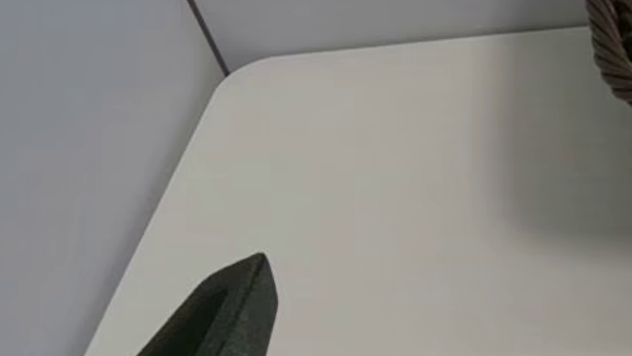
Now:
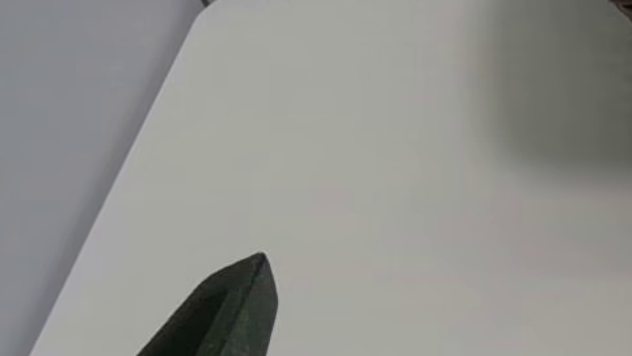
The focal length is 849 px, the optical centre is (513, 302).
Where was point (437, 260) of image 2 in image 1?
[448, 332]
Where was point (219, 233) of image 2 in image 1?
hidden
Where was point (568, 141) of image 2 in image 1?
[575, 214]
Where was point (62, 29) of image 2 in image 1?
[89, 104]
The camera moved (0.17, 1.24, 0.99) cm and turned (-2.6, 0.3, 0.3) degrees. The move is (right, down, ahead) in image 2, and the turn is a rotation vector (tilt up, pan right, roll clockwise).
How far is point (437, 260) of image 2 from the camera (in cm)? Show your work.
In image 1: (448, 332)
Lens distortion: small
Corrected for the turn = (448, 332) rotated by (2.6, -0.3, -0.3) degrees = (444, 294)
Disparity in y = 294 - 260 = 34 px
Pixels from centre = 294 - 302 = -8 px
Depth = (focal length * move down - pixels from centre * move ahead) / disparity = (849 * 1.24 - (-8) * 0.99) / 34 = (1052.76 - (-7.92)) / 34 = 1060.68 / 34 = 31.2 cm
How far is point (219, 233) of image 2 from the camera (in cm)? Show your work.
In image 1: hidden, so can't triangulate
Estimated depth ≈ 34.6 cm
